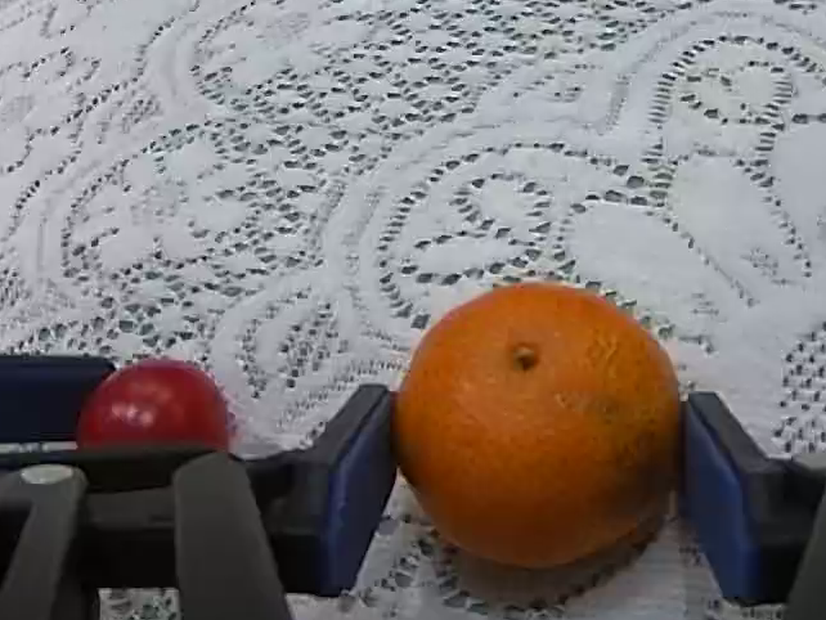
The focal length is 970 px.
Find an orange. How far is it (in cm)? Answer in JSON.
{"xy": [539, 425], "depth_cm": 12.8}
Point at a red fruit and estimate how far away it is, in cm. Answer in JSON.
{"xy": [157, 405], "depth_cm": 16.6}
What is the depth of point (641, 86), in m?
0.25
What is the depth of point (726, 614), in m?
0.15
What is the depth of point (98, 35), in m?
0.32
